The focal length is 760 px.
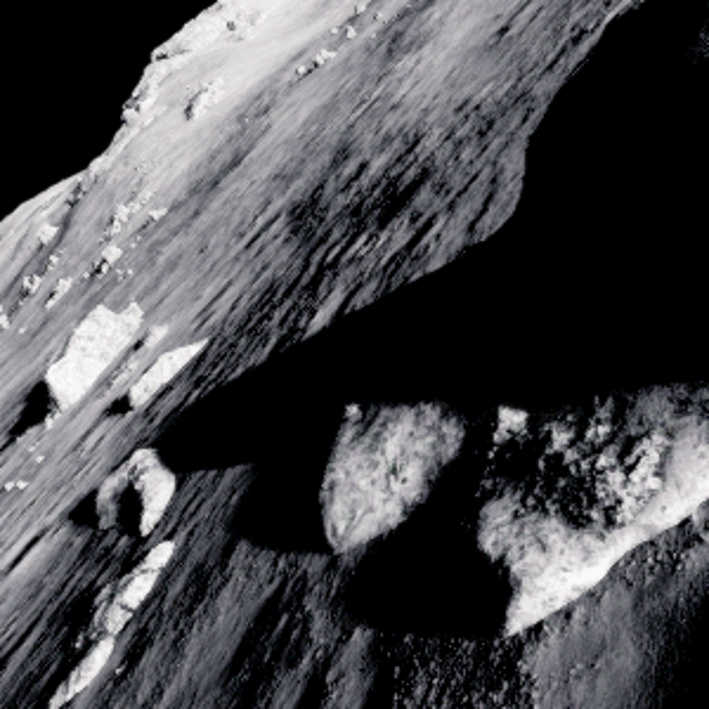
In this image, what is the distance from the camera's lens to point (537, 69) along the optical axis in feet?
70.4

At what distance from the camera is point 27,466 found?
93.9 feet

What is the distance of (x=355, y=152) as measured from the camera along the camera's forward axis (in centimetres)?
3280

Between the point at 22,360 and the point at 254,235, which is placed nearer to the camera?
the point at 254,235

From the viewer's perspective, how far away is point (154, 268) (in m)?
48.9

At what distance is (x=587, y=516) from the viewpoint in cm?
642

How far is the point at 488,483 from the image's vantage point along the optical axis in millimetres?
7804

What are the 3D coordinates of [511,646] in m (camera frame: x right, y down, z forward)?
(1.20, 2.23, 6.29)

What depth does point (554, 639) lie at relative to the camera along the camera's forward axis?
602 centimetres

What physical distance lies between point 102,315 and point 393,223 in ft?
64.2

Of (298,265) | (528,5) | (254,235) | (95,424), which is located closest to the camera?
(298,265)

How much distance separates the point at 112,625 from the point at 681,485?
9.80 metres

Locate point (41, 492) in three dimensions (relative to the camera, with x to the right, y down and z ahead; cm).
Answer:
(-1011, 429, 2444)

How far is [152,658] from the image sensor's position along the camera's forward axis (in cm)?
1101

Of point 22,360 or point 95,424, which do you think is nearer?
point 95,424

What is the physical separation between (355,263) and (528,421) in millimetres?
11587

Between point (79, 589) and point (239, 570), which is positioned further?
point (79, 589)

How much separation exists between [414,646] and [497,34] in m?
29.4

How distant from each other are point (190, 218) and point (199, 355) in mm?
33542

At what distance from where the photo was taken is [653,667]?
5242mm

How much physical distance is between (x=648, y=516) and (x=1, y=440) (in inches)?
1471

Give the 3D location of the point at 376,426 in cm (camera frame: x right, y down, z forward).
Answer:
(26, 87, 1002)

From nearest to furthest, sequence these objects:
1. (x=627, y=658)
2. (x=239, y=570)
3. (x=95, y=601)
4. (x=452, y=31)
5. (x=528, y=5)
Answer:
1. (x=627, y=658)
2. (x=239, y=570)
3. (x=95, y=601)
4. (x=528, y=5)
5. (x=452, y=31)
